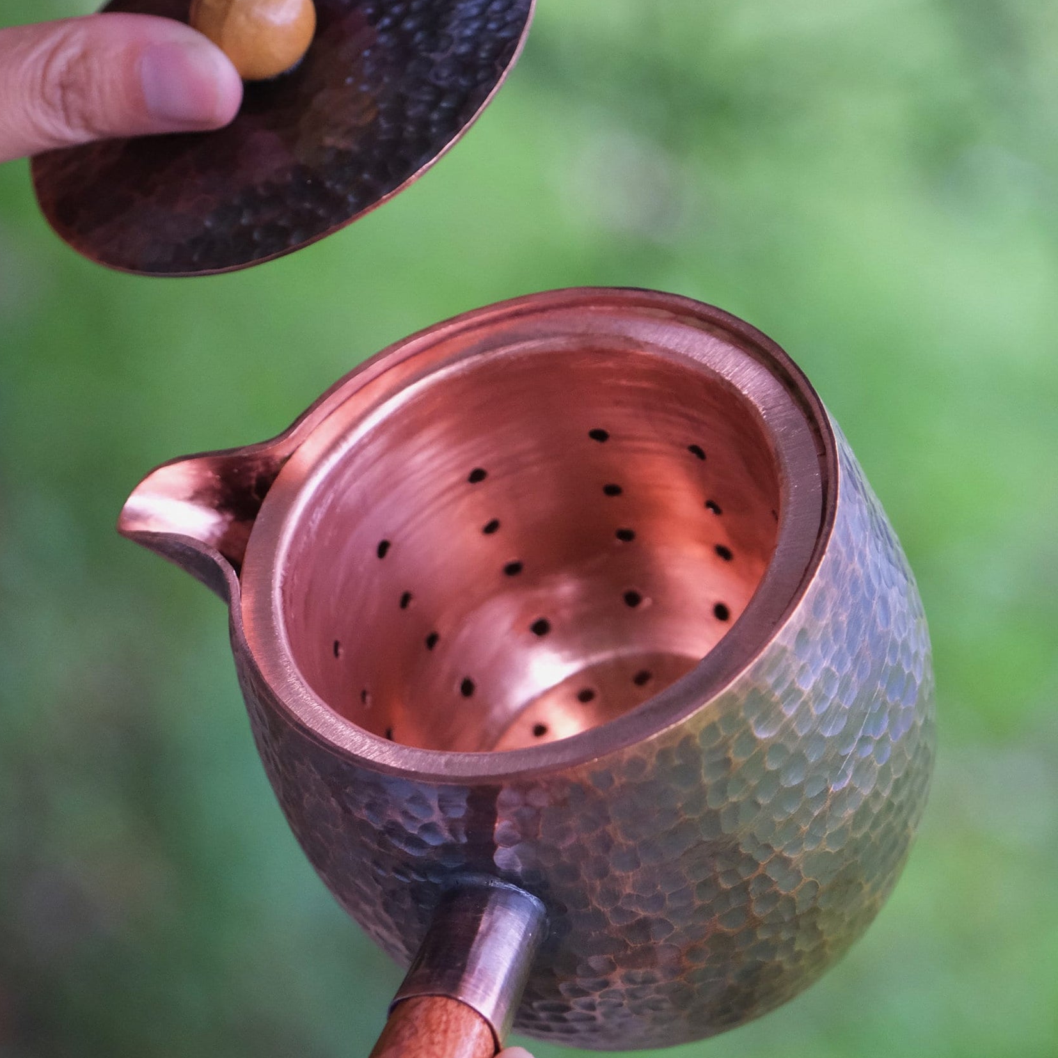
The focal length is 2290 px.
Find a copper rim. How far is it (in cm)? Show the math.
Location: (465, 366)
Edge pixels: (241, 602), (818, 400)
Apparent size = sqrt((818 - 241)^2 + (602 - 400)^2) = 611 px
True size: about 9.6 cm
Distance = focal length * true size / apparent size = 2290 * 9.6 / 611 = 36.0 cm
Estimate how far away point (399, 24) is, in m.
0.40
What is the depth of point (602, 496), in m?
0.41
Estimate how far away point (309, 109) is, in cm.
39.7
